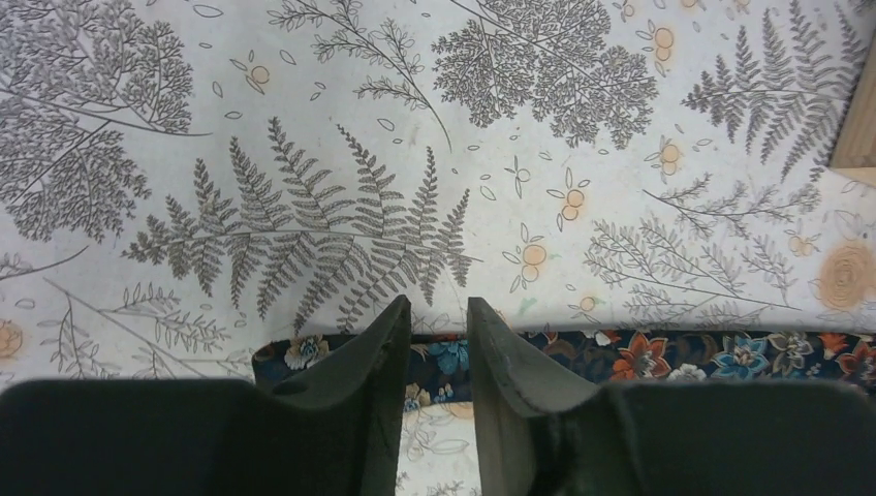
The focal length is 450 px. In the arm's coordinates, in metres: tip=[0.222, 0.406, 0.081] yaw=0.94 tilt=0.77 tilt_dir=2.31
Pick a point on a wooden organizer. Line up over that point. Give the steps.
Wooden organizer: pixel (852, 160)
Where the gripper would land: (412, 272)
Gap right in the picture ≈ 0.251 m
Gap up in the picture ≈ 0.057 m
Picture right, in the arm's axes = (cos(yaw), sin(yaw)) = (cos(0.94), sin(0.94)) = (0.590, 0.808)
Picture up, in the arm's axes = (-sin(yaw), cos(yaw)) = (-0.808, 0.590)
Move = gap right · picture right + gap up · picture up = 0.251 · (0.590, 0.808) + 0.057 · (-0.808, 0.590) = (0.102, 0.236) m
Goal = tip + move = (0.222, 0.406) + (0.102, 0.236) = (0.324, 0.642) m
Length of the move = √(0.102² + 0.236²) = 0.257 m
Lined up to begin with (within 0.02 m)? 0.257 ≥ 0.02, so no
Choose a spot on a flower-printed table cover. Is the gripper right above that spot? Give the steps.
Flower-printed table cover: pixel (284, 160)
Where the gripper would land: (412, 272)
Gap right in the picture ≈ -0.058 m
Gap up in the picture ≈ 0.054 m
Picture right, in the arm's axes = (cos(yaw), sin(yaw)) = (cos(0.94), sin(0.94)) = (0.590, 0.808)
Picture up, in the arm's axes = (-sin(yaw), cos(yaw)) = (-0.808, 0.590)
Move = gap right · picture right + gap up · picture up = -0.058 · (0.590, 0.808) + 0.054 · (-0.808, 0.590) = (-0.078, -0.015) m
Goal = tip + move = (0.222, 0.406) + (-0.078, -0.015) = (0.144, 0.391) m
Length of the move = √((-0.078)² + (-0.015)²) = 0.079 m
Lined up (within 0.02 m)? 0.079 ≥ 0.02, so no
